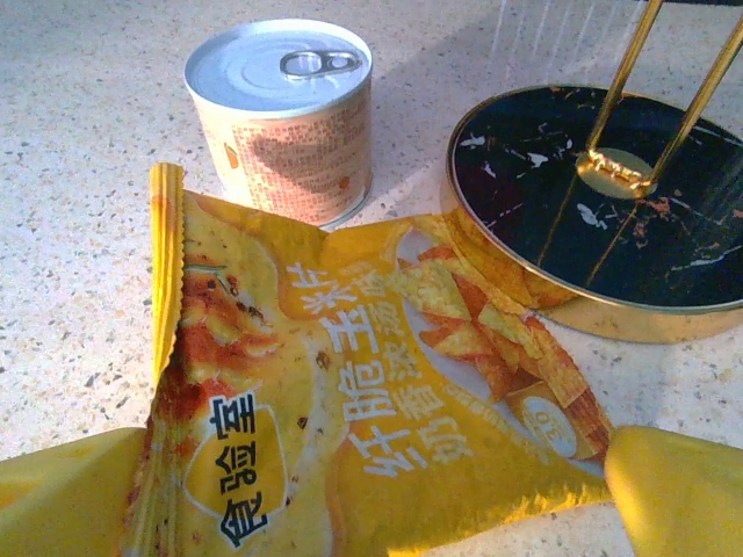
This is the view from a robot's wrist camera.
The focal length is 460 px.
* **the yellow snack bag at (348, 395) lateral offset from the jaws (meters; positive means left):** +0.008
* **depth at the yellow snack bag (meters):** 0.128
* **the small can left or right of hand:** left
* **forward fingertip travel left to the small can (meters):** 0.104
